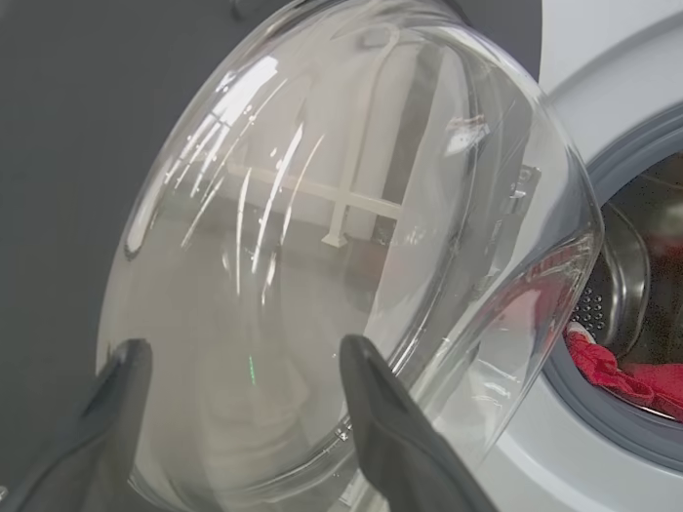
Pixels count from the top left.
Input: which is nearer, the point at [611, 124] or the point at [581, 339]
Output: the point at [611, 124]
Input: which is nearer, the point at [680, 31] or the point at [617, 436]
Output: the point at [680, 31]
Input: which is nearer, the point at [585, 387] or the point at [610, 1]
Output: the point at [610, 1]
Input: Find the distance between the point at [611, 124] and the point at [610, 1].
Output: 0.10 m
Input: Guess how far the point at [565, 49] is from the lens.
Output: 0.42 m
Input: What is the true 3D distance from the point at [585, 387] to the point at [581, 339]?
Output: 0.06 m
